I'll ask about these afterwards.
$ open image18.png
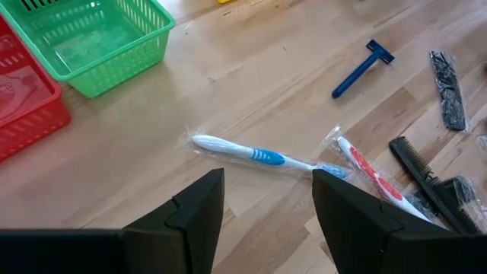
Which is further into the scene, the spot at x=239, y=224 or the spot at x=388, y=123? The spot at x=388, y=123
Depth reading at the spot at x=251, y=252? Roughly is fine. 9in
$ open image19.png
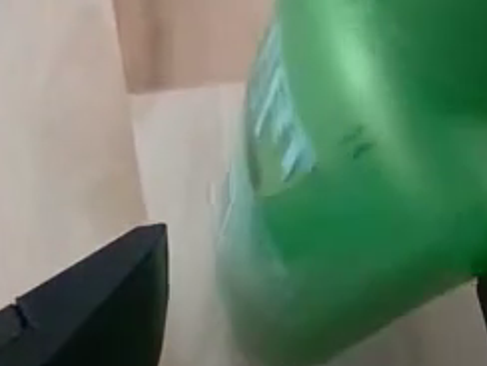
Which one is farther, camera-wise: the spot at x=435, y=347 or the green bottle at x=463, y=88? The spot at x=435, y=347
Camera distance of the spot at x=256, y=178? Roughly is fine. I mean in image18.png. 10in
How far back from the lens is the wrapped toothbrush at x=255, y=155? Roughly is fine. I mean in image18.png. 10in
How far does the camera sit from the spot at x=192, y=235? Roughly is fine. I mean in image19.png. 5in
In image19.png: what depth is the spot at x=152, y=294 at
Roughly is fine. 4in
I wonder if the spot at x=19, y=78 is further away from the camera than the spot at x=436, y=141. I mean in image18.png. Nope
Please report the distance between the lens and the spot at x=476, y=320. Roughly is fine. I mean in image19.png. 5in
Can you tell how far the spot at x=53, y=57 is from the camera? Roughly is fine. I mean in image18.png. 10in
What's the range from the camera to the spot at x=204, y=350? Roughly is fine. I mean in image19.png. 5in
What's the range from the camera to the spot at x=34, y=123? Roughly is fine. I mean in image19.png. 5in
